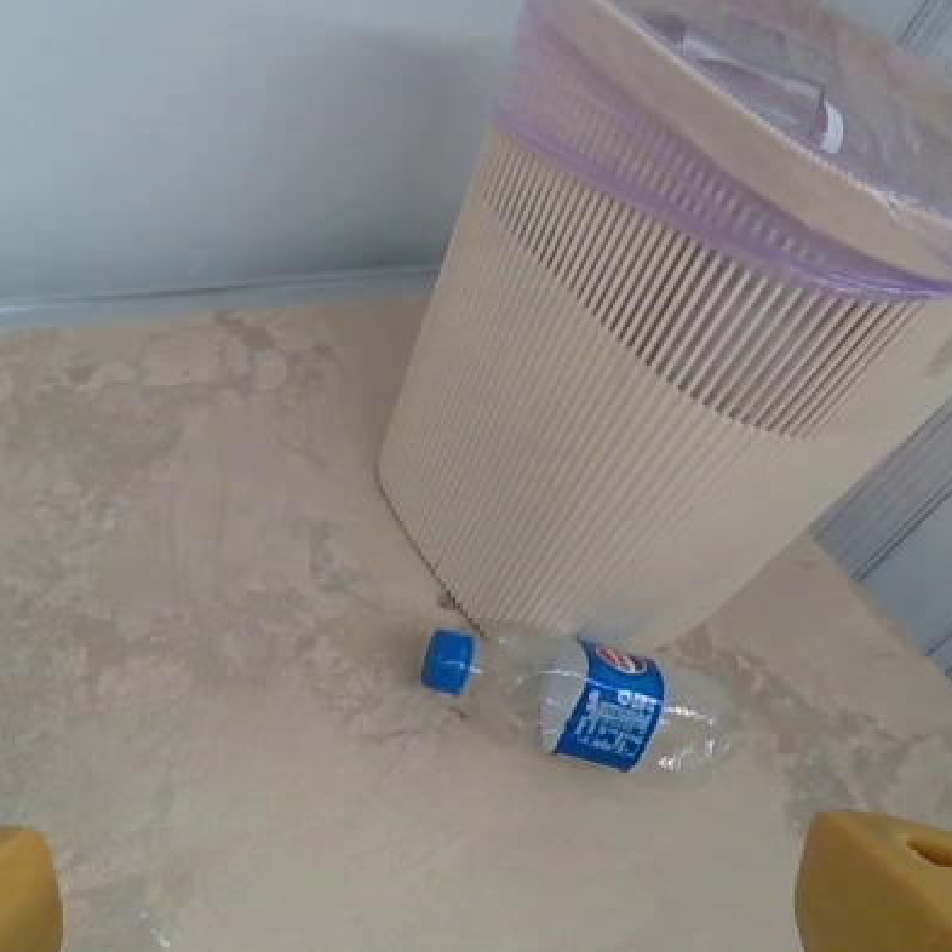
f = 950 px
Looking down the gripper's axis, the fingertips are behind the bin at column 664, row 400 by 30 centimetres.
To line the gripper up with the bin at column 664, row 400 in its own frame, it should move 10 centimetres to the right and 6 centimetres down.
